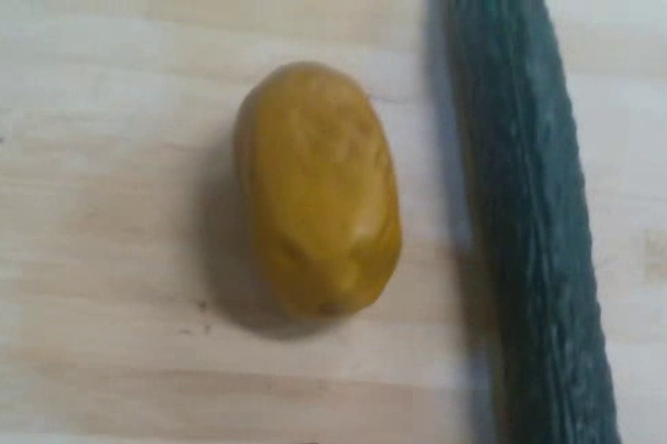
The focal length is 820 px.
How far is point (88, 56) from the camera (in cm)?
31.3
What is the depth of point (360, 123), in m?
0.264
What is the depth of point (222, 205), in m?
0.304
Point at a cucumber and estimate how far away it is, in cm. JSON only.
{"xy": [517, 127], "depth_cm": 29.5}
